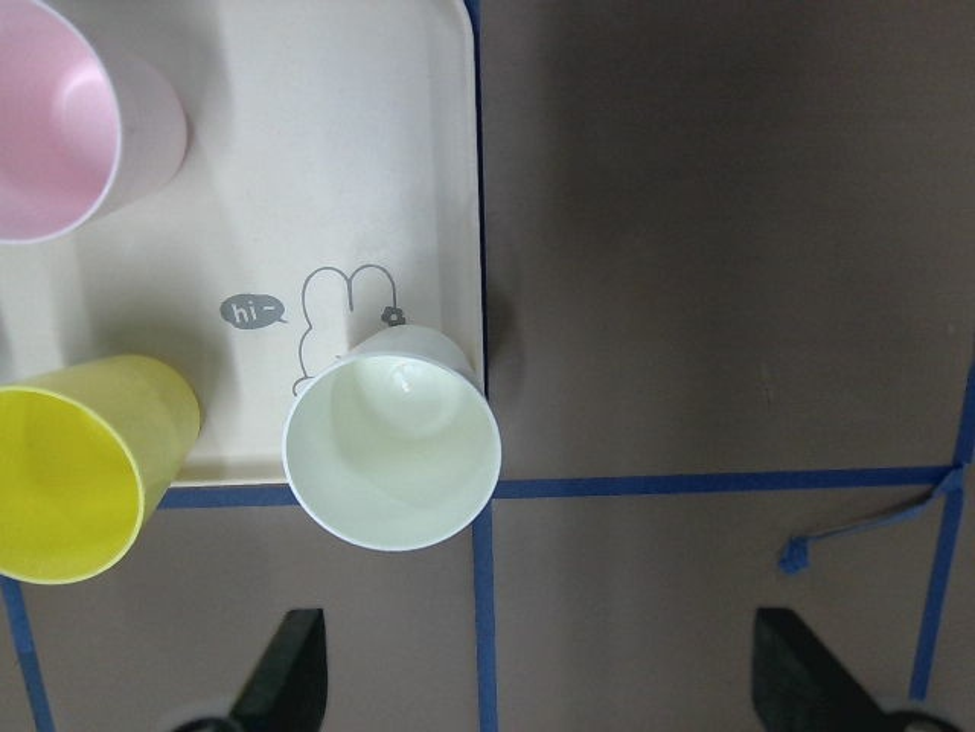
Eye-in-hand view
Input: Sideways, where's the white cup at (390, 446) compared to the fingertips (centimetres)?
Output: left 6.1
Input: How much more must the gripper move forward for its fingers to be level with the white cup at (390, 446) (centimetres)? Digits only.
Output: 17.1
